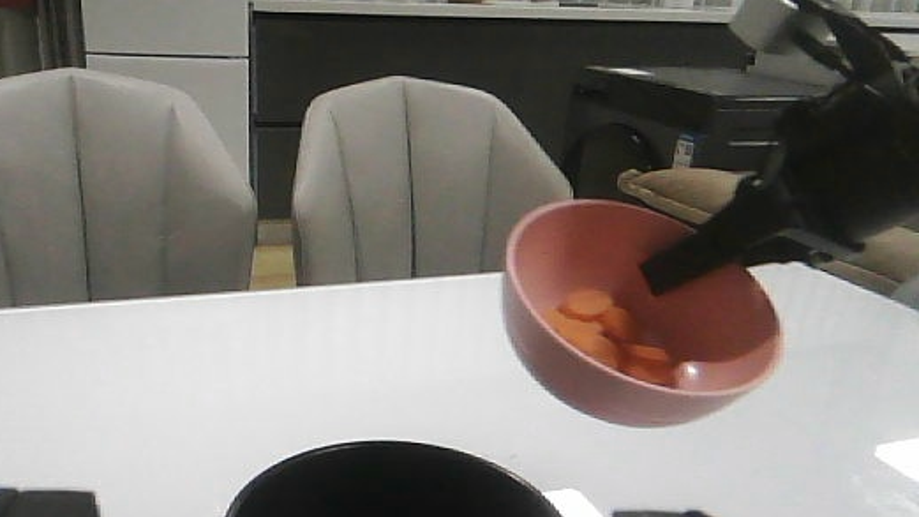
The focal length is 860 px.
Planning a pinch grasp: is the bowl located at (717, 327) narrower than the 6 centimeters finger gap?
No

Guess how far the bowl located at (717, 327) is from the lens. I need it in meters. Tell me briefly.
The estimated depth of the bowl located at (717, 327) from the camera is 0.441 meters.

